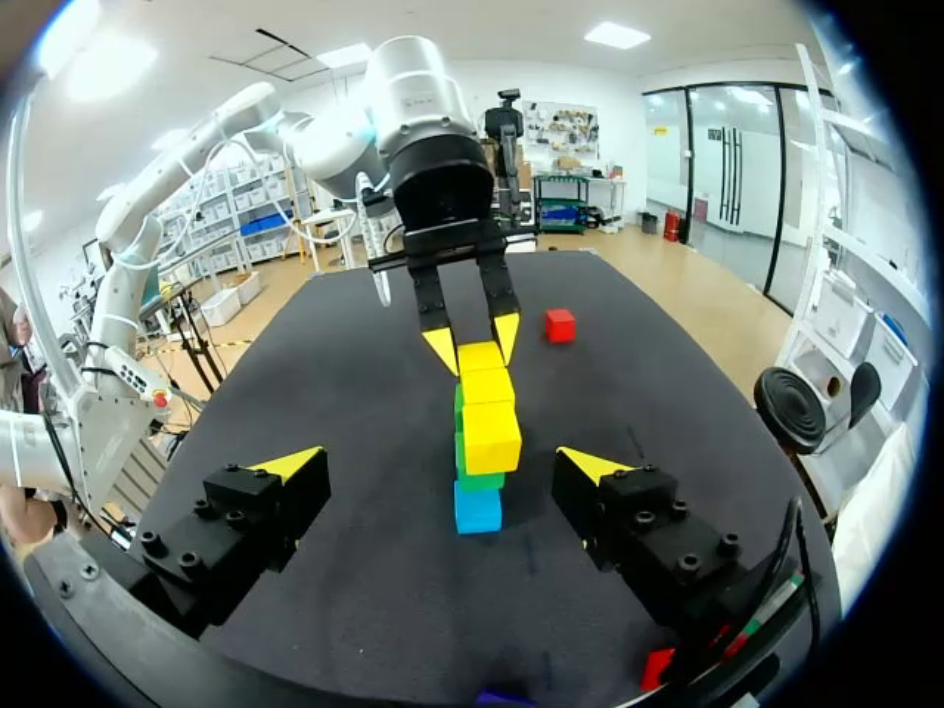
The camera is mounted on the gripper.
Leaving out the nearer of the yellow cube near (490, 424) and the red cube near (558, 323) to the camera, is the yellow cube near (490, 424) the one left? No.
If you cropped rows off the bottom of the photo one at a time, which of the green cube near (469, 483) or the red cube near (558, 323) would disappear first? The green cube.
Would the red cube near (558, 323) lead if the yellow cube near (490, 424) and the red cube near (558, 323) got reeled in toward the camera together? No.
